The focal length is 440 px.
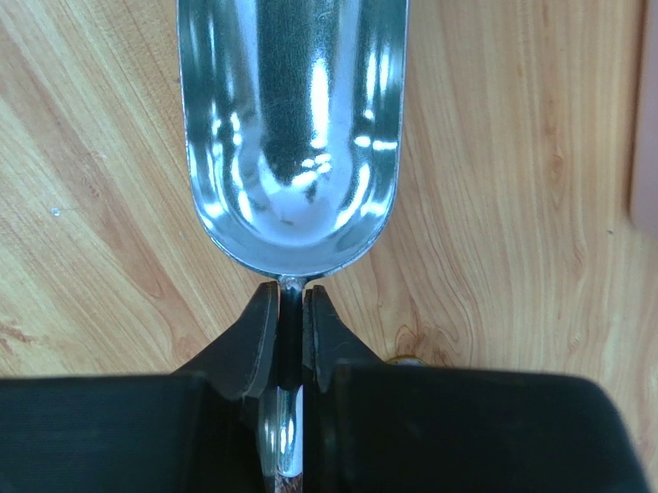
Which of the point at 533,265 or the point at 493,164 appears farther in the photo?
the point at 533,265

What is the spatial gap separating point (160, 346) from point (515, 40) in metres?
0.187

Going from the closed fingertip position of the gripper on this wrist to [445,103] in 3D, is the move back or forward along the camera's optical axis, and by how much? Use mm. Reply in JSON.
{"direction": "forward", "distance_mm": 22}

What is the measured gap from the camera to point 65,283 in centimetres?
16.3

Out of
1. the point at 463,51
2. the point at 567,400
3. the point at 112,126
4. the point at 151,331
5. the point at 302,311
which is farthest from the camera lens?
the point at 151,331

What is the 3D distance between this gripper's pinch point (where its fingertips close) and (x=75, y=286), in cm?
8.7

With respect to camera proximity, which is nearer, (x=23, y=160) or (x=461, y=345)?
(x=23, y=160)

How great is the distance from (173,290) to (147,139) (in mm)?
64

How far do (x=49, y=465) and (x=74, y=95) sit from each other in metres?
0.137

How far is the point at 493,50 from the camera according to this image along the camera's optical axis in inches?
6.51

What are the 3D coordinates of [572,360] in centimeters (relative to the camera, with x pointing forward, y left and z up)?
(27.4, -14.3, -6.7)

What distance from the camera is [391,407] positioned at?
0.032 meters

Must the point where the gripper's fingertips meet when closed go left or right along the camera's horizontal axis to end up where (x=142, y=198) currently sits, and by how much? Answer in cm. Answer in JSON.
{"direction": "left", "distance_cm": 5.4}

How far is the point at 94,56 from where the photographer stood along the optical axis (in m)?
0.130

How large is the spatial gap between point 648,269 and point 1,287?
309mm

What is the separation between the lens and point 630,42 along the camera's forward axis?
0.587 ft

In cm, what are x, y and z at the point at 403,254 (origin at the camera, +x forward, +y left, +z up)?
(20.0, -3.2, -0.3)

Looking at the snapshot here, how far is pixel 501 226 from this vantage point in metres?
0.208

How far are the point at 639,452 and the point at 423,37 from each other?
363 mm

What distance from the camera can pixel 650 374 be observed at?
11.92 inches

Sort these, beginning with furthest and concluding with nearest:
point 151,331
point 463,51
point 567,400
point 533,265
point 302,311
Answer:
point 533,265 > point 151,331 > point 463,51 > point 302,311 > point 567,400

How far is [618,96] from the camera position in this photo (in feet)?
0.624

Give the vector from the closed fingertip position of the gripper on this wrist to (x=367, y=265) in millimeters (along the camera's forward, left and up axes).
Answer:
(49, -31, 8)

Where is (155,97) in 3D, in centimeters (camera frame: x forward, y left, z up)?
(14.0, 5.7, 4.9)

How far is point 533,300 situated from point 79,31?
233mm

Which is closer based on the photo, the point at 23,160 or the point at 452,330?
the point at 23,160

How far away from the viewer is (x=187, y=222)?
0.165m
